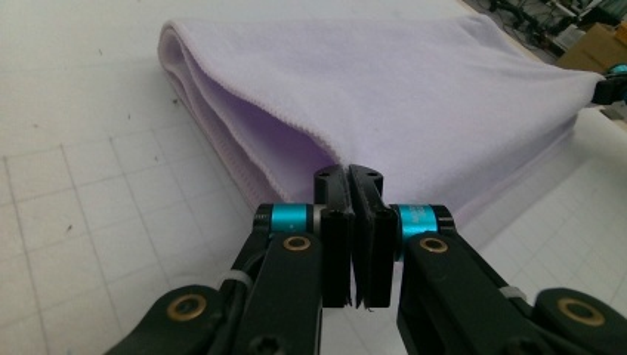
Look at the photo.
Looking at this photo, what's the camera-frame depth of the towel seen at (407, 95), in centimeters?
24 cm.
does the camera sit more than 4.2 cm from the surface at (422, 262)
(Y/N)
Y.
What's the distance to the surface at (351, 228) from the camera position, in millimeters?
83 mm.
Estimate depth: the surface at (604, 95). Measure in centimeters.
30 cm.
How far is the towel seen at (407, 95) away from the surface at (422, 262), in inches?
8 in.
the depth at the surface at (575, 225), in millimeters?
241 mm.
